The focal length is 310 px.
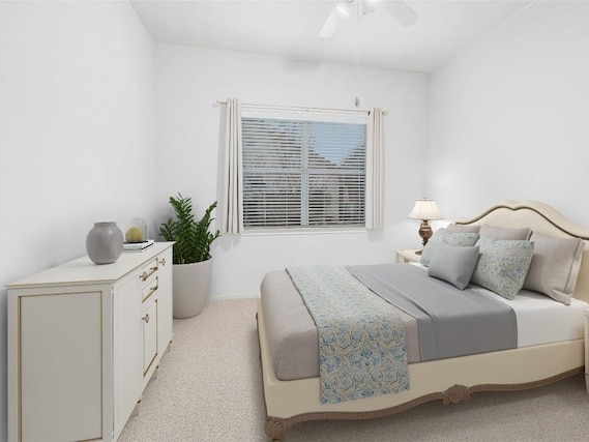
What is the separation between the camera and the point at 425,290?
87.5 inches

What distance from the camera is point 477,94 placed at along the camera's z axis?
11.0 feet

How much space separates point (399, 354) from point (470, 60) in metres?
3.43

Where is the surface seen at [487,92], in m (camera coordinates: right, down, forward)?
(2.05, -1.36, 3.23)

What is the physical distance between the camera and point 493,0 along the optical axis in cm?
270

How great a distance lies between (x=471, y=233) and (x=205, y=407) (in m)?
2.51

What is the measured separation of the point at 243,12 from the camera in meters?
2.99

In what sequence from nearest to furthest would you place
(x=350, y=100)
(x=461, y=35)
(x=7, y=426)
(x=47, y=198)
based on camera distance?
(x=7, y=426) → (x=47, y=198) → (x=461, y=35) → (x=350, y=100)

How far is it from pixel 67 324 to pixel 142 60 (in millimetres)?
2833

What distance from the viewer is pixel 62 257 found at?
1939 millimetres

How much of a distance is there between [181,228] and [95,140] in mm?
1365

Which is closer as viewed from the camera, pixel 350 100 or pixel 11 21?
pixel 11 21

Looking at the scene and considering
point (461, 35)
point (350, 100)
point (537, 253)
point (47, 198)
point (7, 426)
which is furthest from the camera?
point (350, 100)

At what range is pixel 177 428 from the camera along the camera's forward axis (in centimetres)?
178

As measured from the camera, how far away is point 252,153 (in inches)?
158

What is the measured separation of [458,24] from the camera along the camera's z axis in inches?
121

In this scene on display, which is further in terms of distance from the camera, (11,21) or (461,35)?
(461,35)

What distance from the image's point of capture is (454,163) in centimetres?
376

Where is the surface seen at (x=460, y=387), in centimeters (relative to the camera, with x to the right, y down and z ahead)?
(95, 96, 175)

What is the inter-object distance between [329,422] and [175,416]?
908 millimetres

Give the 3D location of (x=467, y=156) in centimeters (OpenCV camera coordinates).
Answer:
(201, -75, 355)

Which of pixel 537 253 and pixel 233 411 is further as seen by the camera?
pixel 537 253

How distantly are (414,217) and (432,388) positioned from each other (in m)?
2.29
